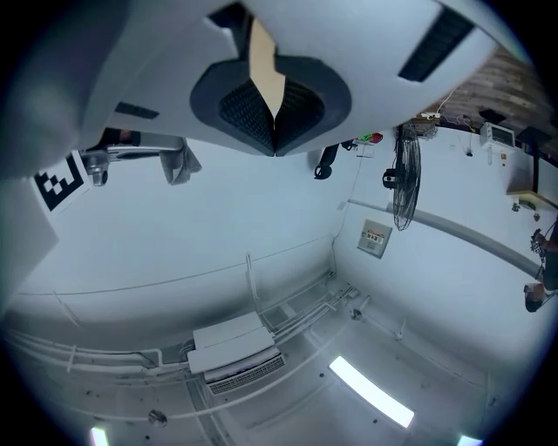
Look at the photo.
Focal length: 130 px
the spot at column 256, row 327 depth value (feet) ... 4.5
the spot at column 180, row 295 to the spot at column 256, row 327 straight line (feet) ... 3.2
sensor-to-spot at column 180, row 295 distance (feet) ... 3.8
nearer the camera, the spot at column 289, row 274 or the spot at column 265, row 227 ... spot at column 265, row 227
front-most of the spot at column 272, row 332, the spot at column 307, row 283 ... spot at column 272, row 332
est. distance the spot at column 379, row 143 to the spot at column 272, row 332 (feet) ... 10.3
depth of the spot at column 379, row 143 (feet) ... 5.0
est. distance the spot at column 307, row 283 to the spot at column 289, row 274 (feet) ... 2.0
